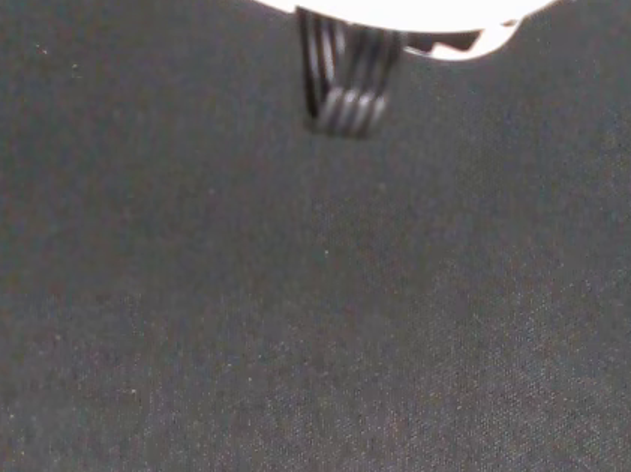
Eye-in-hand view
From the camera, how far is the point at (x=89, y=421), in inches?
Its depth is about 8.6 in.
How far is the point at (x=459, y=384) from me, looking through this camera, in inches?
Depth: 8.6 in.
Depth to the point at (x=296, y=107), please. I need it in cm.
Somewhere near 22.1 cm.
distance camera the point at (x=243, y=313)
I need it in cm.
Maybe 22.0 cm.
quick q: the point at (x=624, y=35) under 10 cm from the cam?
No.
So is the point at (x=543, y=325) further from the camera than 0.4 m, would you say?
No.
